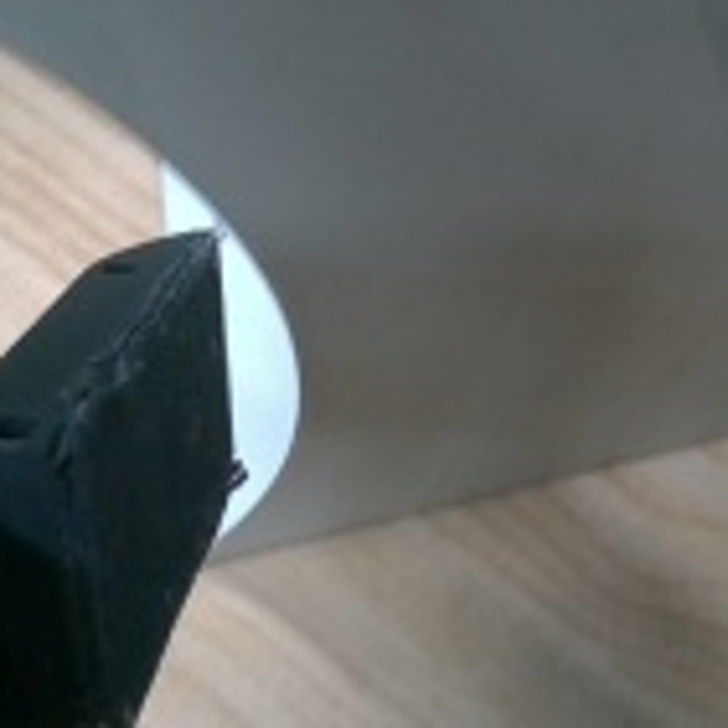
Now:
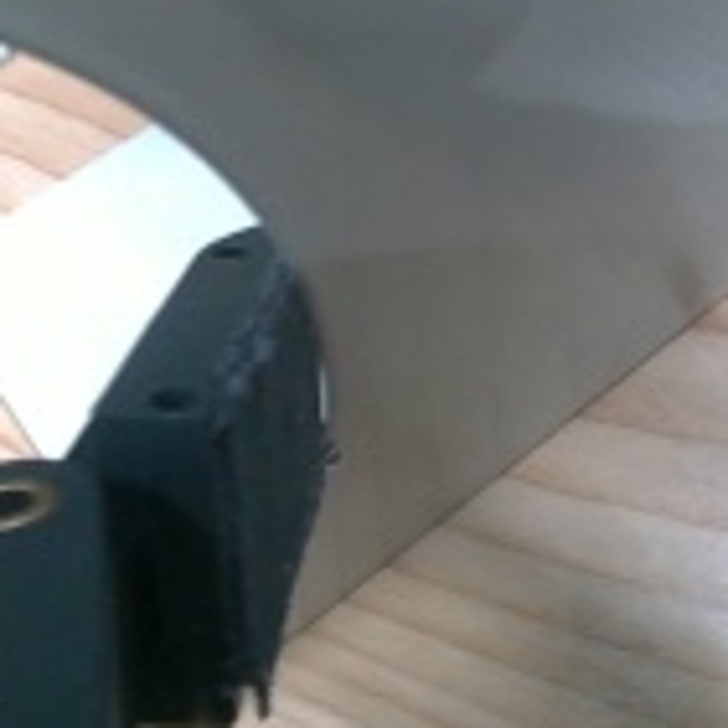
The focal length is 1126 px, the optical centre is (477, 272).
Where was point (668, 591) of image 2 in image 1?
out of view
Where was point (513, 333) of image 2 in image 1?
out of view
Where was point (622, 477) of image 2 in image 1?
out of view
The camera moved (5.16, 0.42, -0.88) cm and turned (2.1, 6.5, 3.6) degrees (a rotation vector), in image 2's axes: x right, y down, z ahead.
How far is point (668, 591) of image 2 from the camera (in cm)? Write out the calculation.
Match in image 1: out of view, so can't triangulate
Depth ≈ 13.7 cm
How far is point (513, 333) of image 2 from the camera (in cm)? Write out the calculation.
Match in image 1: out of view, so can't triangulate
Depth ≈ 11.4 cm
